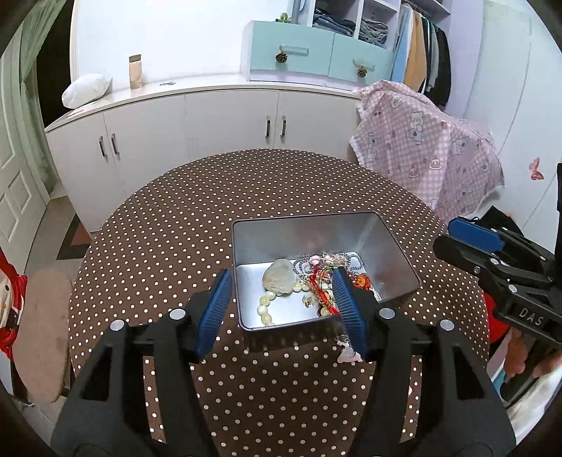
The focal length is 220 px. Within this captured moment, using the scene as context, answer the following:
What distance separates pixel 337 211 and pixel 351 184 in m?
0.083

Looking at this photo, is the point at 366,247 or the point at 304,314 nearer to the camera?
the point at 304,314

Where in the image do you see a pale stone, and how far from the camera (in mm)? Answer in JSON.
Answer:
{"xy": [279, 279], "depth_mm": 201}

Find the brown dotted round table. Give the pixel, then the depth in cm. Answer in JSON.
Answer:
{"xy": [197, 218], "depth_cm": 26.0}

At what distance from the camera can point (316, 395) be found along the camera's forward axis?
0.129 meters

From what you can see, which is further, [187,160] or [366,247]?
[187,160]

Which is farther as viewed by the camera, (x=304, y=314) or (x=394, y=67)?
(x=394, y=67)

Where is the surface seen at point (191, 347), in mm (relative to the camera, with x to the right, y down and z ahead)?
(-32, 46, 62)

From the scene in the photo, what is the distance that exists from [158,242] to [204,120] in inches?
27.50

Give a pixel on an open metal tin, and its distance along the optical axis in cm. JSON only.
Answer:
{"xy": [309, 239], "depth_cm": 20.9}

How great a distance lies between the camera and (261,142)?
0.901m

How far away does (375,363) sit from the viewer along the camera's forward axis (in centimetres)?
15.0

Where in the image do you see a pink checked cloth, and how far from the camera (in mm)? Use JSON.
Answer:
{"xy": [421, 148], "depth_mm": 676}

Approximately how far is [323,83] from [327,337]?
102.7 cm

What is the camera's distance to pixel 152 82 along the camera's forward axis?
0.910m

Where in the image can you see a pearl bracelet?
(261, 309)

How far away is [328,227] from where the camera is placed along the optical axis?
0.202 meters

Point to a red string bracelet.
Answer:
(323, 295)

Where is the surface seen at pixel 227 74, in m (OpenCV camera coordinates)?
(-0.310, -0.798, 1.001)

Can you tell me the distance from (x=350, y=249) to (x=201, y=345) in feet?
0.657

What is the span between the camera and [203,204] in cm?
28.0

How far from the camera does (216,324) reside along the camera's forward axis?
0.281 feet

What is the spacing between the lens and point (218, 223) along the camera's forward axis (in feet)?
0.848
